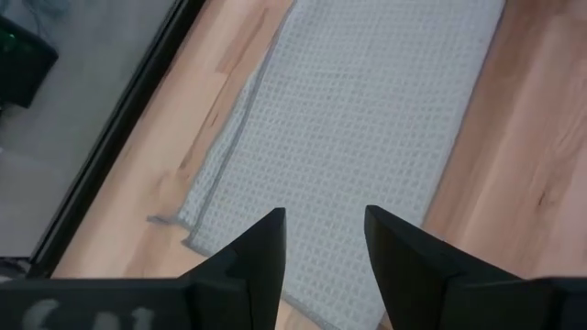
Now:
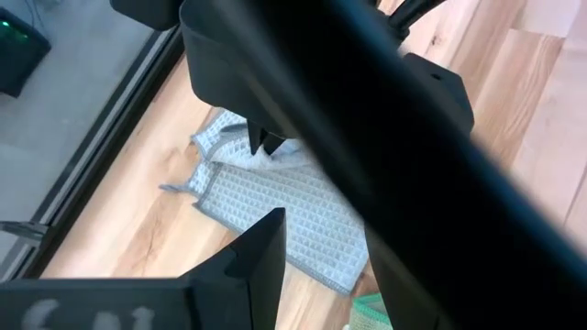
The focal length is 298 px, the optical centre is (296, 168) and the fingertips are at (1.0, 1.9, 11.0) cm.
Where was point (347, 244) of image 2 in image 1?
[359, 287]
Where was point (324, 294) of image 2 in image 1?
out of view
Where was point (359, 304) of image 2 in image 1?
out of view
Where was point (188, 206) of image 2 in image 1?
[178, 244]
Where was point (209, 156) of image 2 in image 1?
[201, 180]
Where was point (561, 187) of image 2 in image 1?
out of view
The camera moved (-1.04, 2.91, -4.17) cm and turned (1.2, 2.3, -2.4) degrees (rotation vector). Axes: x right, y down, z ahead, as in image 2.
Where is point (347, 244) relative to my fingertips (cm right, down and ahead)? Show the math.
Match in image 1: (359, 287)
Lens distortion: small
Corrected for the turn = (359, 287) rotated by (-1.2, -2.3, 2.4) degrees = (342, 296)
Shift in y = 296 - 244 = 52 px
Pixels from centre = 296 - 168 = 128 px
Depth = (focal length * move down - pixels from centre * move ahead) / shift = (298 * 2.91 - 128 * (-4.17)) / 52 = (867.18 - (-533.76)) / 52 = 1400.94 / 52 = 26.9 cm
Right of the camera = (x - centre x) * depth / focal length = (347 - 296) * 26.9 / 298 = 4.6 cm
Down from the camera = (y - centre y) * depth / focal length = (244 - 168) * 26.9 / 298 = 6.9 cm
From the fingertips = (right, down, depth) - fingertips = (4.6, 6.9, 26.9) - (1.0, 1.9, 11.0) = (3.6, 5.0, 15.9) cm
Would closing now pinch that exact spot? no
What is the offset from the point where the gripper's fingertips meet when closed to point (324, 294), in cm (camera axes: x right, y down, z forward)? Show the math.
Match in image 1: out of view, so can't triangulate
Estimated depth ~ 25.4 cm
Right of the camera ~ 2.4 cm
Down from the camera ~ 10.9 cm
From the fingertips = (right, down, depth) - fingertips = (2.4, 10.9, 25.4) - (1.0, 1.9, 11.0) = (1.4, 9.0, 14.4) cm
Would closing now pinch that exact spot? no
